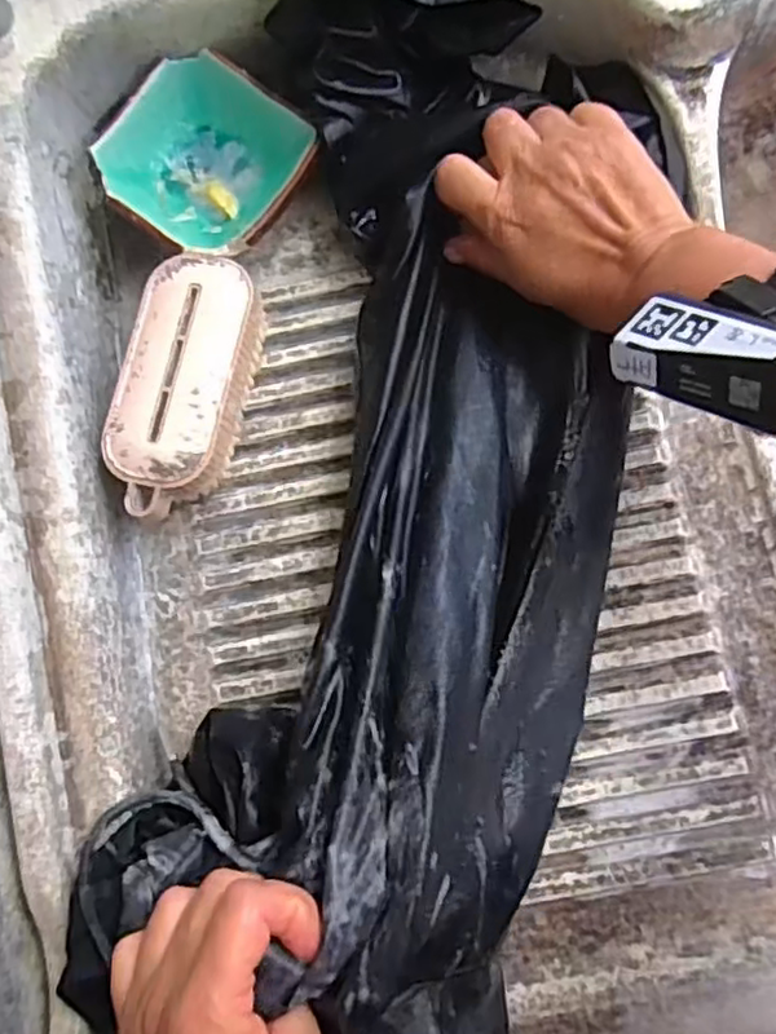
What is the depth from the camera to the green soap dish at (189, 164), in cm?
42.1
